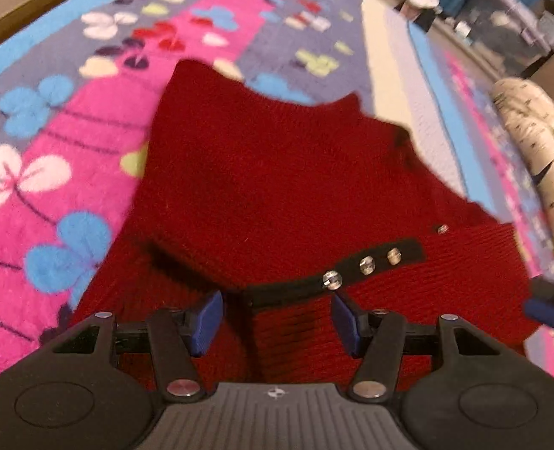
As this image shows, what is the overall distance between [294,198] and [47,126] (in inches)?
8.22

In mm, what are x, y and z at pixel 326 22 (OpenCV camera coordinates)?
(104, -429, 568)

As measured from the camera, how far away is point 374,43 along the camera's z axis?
0.64 metres

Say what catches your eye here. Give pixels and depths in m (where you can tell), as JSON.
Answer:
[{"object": "flowered bedspread", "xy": [46, 140], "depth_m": 0.188}, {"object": "black buttoned strap", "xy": [330, 276]}, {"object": "red knitted sweater", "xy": [271, 174], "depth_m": 0.241}]

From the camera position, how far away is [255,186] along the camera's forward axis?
0.22m

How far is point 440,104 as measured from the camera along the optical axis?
0.63m

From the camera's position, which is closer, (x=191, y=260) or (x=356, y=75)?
(x=191, y=260)

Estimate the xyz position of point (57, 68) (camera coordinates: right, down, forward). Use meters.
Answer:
(-0.210, -0.148, 0.220)

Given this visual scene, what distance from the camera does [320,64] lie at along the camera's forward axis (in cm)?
43.7

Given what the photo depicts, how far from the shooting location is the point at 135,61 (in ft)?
0.88

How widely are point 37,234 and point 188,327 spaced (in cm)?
14.2

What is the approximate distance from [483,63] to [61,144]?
228.2 centimetres

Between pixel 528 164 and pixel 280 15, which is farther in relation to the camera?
pixel 528 164

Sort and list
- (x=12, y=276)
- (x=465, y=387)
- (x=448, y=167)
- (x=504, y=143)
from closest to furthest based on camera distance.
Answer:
(x=465, y=387) → (x=12, y=276) → (x=448, y=167) → (x=504, y=143)

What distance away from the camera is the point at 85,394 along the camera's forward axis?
5.1cm

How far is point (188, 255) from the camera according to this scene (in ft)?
0.56

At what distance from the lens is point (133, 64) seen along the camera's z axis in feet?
0.87

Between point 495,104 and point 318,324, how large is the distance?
145.0 centimetres
